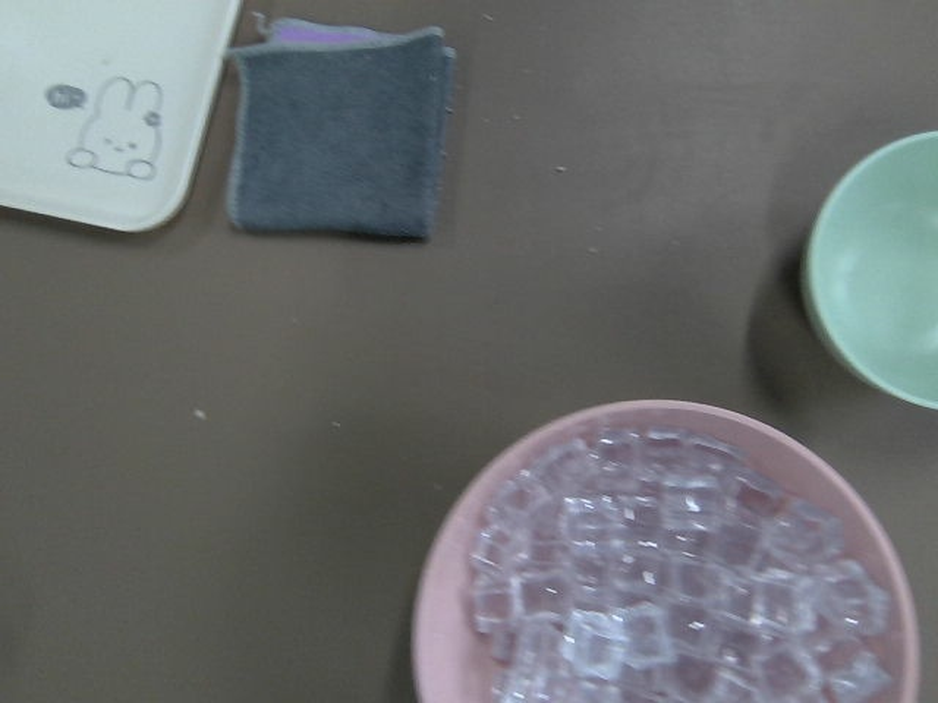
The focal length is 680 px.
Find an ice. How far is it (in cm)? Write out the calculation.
Location: (855, 604)
Opposite edges: (830, 618), (870, 579)
Apparent size = sqrt((870 - 830)**2 + (618 - 579)**2) = 56 px
True size ~ 2.4 cm
Distance = focal length * true size / apparent size = 680 * 2.4 / 56 = 29.1 cm
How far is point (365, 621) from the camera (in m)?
0.382
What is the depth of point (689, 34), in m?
0.397
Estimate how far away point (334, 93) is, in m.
0.408
